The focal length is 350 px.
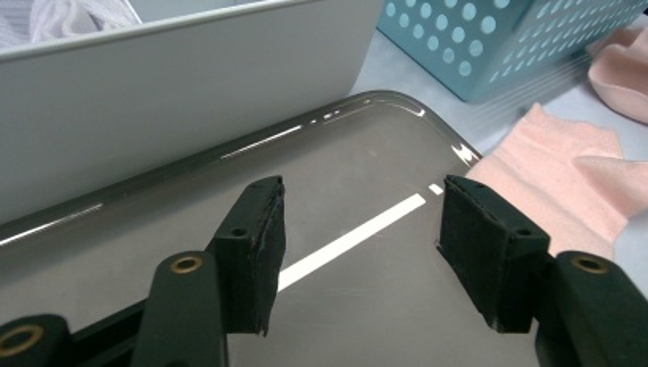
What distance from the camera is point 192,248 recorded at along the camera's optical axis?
0.15m

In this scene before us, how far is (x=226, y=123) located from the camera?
0.17m

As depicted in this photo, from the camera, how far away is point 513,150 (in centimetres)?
21.6

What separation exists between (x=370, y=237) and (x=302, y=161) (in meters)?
0.05

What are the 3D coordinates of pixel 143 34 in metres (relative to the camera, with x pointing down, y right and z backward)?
(-0.047, -0.057, -0.108)

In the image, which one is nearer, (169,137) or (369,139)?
(169,137)

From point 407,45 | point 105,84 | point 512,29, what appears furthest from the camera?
point 407,45

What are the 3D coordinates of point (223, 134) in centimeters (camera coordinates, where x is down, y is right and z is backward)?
(-2.4, -5.0, -17.0)

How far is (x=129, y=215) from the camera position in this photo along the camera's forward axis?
0.498ft

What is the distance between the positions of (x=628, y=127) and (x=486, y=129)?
122mm

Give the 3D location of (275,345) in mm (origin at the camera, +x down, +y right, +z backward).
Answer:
(62, -18, -131)

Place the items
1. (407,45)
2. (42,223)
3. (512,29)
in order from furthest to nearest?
(407,45), (512,29), (42,223)

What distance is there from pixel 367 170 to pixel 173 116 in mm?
99

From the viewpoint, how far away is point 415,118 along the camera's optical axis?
8.49 inches

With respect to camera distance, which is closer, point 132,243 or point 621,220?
point 132,243

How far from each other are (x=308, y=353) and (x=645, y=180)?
8.21 inches

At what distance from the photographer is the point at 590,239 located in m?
0.18

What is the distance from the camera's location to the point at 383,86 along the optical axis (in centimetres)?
23.5

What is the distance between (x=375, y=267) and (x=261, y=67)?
0.335ft

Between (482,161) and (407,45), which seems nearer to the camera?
(482,161)

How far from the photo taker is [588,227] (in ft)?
0.62

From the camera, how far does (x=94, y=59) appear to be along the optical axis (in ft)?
0.35
